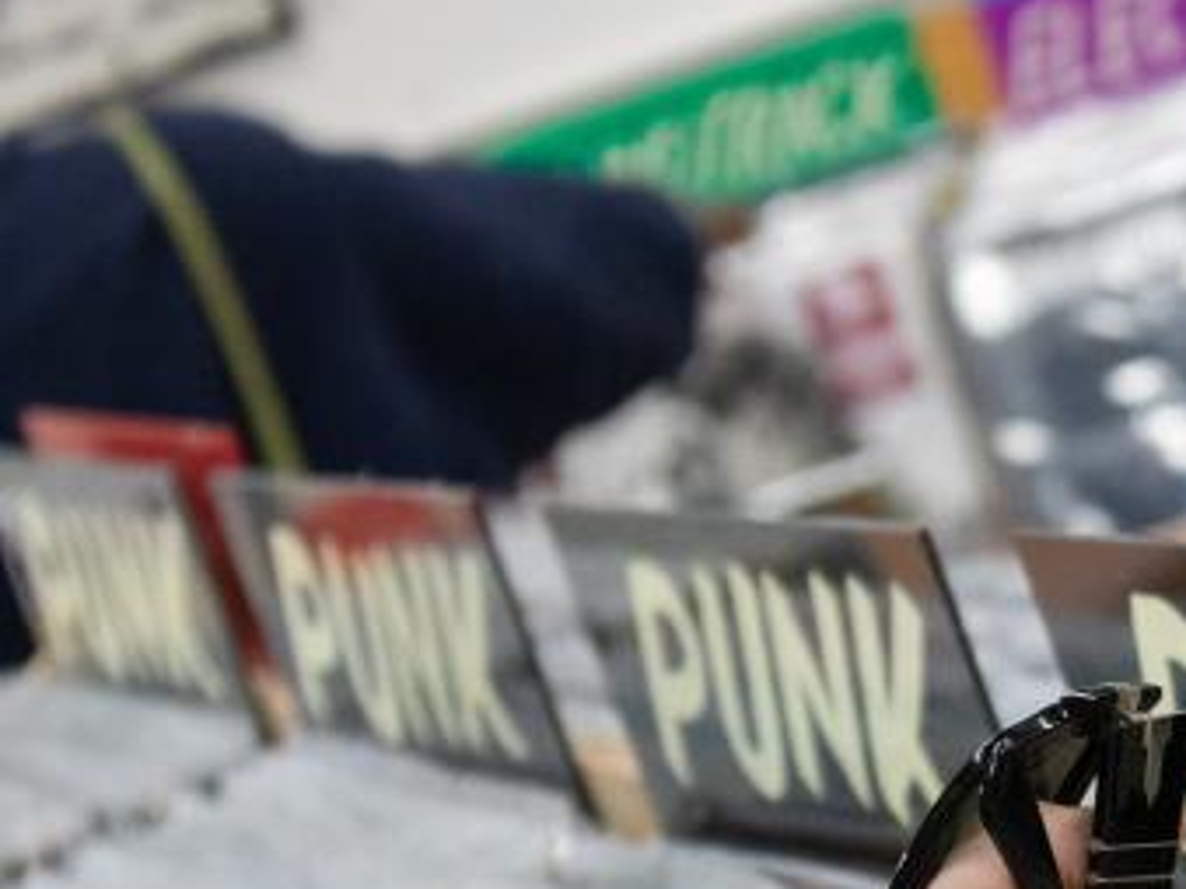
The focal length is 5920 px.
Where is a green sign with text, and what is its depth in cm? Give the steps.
Position in the image: (753, 117)
Edge pixels: (491, 159), (928, 82)
Size in the image = √((928 - 491)² + (159 - 82)²) = 444 px
Real size ≈ 26.2 cm
Distance from the camera = focal length × real size / size in the image = 5920 × 26.2 / 444 = 349.3 cm
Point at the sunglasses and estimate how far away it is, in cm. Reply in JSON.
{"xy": [1061, 775], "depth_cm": 108.3}
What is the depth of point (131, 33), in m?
3.77
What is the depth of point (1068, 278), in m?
3.24
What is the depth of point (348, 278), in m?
2.41
